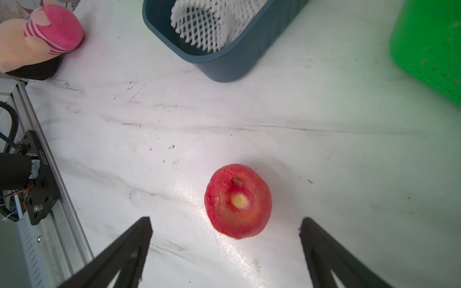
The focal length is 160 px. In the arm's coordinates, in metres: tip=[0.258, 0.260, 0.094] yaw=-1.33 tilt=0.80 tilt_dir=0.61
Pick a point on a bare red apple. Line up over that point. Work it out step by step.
Bare red apple: at (237, 195)
Spot straight below the gripper: (236, 223)
Error right in the image ≈ 0.001 m
Error up in the image ≈ 0.017 m
Image right, in the arm's axes = (cos(yaw), sin(yaw)) = (cos(-1.33), sin(-1.33)) = (0.238, -0.971)
Image up, in the arm's axes = (-sin(yaw), cos(yaw)) = (0.971, 0.238)
Move = error right × image right + error up × image up = 0.001 × (0.238, -0.971) + 0.017 × (0.971, 0.238) = (0.017, 0.003) m
Goal = tip + move = (0.258, 0.260) + (0.017, 0.003) = (0.275, 0.263) m
Length of the move = √(0.017² + 0.003²) = 0.017 m
Lined up before the move (within 0.02 m)? 0.017 < 0.02, so yes
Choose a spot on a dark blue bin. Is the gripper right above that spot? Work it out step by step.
Dark blue bin: at (228, 64)
Spot straight below the gripper: (236, 223)
Error right in the image ≈ -0.011 m
Error up in the image ≈ 0.136 m
Image right, in the arm's axes = (cos(yaw), sin(yaw)) = (cos(-1.33), sin(-1.33)) = (0.238, -0.971)
Image up, in the arm's axes = (-sin(yaw), cos(yaw)) = (0.971, 0.238)
Move = error right × image right + error up × image up = -0.011 × (0.238, -0.971) + 0.136 × (0.971, 0.238) = (0.129, 0.043) m
Goal = tip + move = (0.258, 0.260) + (0.129, 0.043) = (0.387, 0.303) m
Length of the move = √(0.129² + 0.043²) = 0.136 m
Lined up (within 0.02 m)? 0.136 ≥ 0.02, so no
